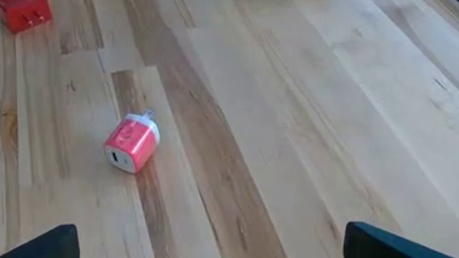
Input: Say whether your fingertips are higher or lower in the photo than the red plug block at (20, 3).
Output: Lower.
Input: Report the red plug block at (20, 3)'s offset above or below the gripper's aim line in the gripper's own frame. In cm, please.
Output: 7.1 centimetres up.
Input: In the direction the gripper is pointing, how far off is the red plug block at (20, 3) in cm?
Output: 34.1 centimetres.
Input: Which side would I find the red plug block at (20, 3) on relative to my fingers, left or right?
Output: Left.
